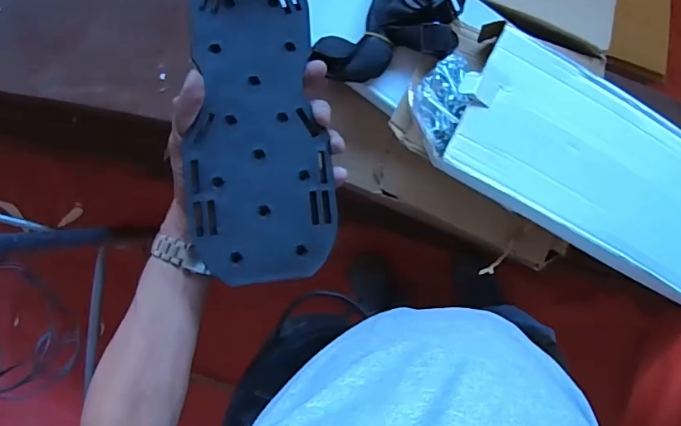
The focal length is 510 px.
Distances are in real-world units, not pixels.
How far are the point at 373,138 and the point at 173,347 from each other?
0.918ft

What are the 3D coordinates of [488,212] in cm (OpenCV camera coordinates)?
(14.8, -0.1, 49.4)

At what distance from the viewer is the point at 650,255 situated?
41.3cm

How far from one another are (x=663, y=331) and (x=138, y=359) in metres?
1.49

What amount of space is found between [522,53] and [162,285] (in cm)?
38.9

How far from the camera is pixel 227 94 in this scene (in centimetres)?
41.6

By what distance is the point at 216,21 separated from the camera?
1.346 feet

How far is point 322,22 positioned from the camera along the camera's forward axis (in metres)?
0.49

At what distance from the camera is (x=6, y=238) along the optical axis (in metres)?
0.67

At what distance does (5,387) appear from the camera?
2.316ft

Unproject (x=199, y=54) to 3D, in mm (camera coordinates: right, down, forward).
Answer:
(-118, -135, 406)

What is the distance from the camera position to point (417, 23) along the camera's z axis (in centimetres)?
45.4

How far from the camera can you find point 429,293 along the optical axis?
1426mm

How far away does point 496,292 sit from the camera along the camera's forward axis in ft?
4.54

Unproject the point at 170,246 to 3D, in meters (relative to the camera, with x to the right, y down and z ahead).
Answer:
(-0.152, 0.029, 0.439)
